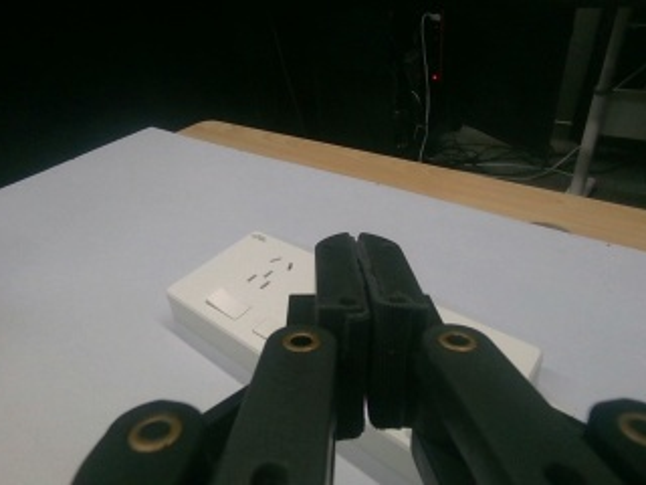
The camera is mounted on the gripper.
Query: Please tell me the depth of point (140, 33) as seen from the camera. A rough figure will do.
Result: 34 inches.
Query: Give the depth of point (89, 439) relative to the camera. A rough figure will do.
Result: 9 inches.
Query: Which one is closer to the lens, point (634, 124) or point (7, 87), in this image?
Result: Point (7, 87).
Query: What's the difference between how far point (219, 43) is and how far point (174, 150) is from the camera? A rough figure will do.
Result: 21 inches.
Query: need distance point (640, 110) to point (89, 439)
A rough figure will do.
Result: 68 inches.
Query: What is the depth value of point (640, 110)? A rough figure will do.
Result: 56 inches.
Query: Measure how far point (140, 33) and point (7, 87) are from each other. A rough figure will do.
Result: 12 inches.
